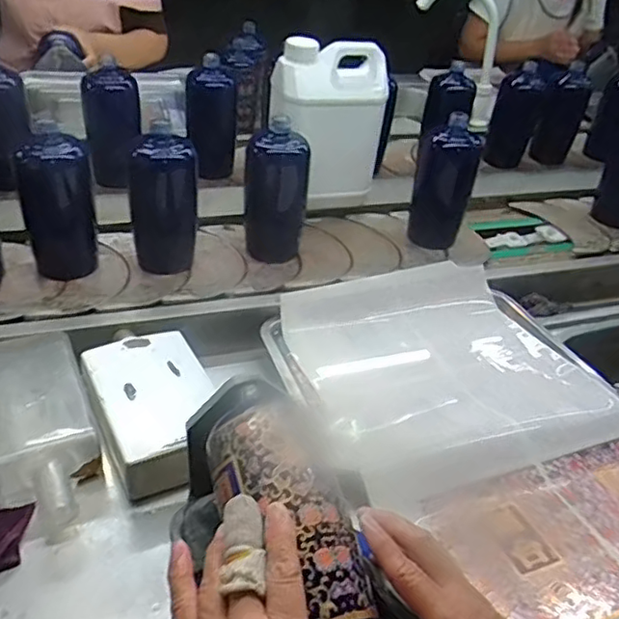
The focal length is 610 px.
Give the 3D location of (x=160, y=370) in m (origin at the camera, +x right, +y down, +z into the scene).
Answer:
(-0.148, 0.061, 0.610)

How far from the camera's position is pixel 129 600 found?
1.517 ft

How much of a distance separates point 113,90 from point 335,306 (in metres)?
0.465

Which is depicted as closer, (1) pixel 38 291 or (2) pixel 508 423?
(2) pixel 508 423

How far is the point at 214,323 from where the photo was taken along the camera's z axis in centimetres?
70.9

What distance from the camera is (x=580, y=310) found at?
86.3 cm

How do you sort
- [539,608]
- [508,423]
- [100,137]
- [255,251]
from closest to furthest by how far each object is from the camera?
[539,608] → [508,423] → [255,251] → [100,137]

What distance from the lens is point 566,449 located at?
608mm

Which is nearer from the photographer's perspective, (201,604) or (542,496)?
(201,604)

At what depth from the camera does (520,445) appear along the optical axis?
60.1 cm

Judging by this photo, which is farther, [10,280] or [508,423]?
[10,280]

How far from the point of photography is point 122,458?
0.527m

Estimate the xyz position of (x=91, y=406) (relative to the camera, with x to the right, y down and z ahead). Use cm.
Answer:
(-20.2, 9.0, 56.9)

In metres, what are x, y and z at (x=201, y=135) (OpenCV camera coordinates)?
(-0.179, -0.287, 1.015)

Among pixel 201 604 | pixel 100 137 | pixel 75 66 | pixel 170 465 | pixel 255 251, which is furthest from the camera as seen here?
pixel 75 66

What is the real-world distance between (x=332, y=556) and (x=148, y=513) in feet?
0.699

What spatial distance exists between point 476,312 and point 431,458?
0.841 ft

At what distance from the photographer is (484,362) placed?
28.45 inches

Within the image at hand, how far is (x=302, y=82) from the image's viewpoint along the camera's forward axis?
33.07 inches

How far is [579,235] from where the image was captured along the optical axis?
1.014m

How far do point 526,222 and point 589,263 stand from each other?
0.169 m

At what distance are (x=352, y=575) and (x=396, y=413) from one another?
0.279 metres

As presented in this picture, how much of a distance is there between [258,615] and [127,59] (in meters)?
1.474
